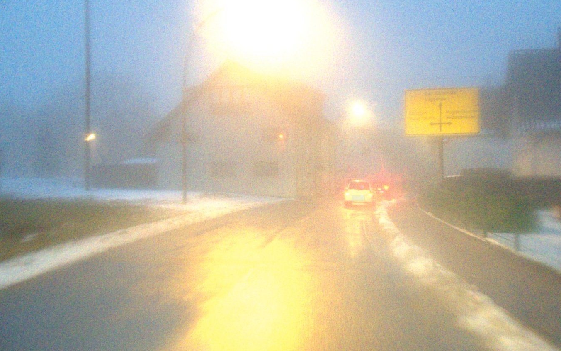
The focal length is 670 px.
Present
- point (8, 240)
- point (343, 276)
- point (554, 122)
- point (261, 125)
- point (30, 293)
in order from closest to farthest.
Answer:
point (30, 293)
point (343, 276)
point (8, 240)
point (554, 122)
point (261, 125)

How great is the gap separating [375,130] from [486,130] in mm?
4163

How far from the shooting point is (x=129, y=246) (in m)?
14.3

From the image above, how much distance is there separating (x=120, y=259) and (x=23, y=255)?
5.09ft

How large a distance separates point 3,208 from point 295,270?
33.5 feet

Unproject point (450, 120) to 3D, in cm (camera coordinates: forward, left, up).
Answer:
(2470, -635, 194)

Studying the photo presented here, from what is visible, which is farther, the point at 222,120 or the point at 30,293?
the point at 222,120

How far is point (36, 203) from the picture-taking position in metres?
19.3

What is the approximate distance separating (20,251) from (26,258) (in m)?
1.18

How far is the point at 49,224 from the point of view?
1643 centimetres

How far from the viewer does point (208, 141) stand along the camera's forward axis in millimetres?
52501

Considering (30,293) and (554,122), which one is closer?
(30,293)

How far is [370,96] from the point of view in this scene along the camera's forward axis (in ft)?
83.1

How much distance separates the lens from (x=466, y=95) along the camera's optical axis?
80.4 feet

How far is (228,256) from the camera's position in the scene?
1268cm

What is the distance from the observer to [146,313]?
7.35 meters

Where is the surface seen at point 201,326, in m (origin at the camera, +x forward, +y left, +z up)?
(6.84, 0.80, -1.45)

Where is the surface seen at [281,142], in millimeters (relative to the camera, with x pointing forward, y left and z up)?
(50917, -97, 2377)

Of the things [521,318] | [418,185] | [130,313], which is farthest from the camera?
[418,185]

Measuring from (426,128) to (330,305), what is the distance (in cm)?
1807

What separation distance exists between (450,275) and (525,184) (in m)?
21.8

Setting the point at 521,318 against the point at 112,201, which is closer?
the point at 521,318

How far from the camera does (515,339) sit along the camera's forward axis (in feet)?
19.4
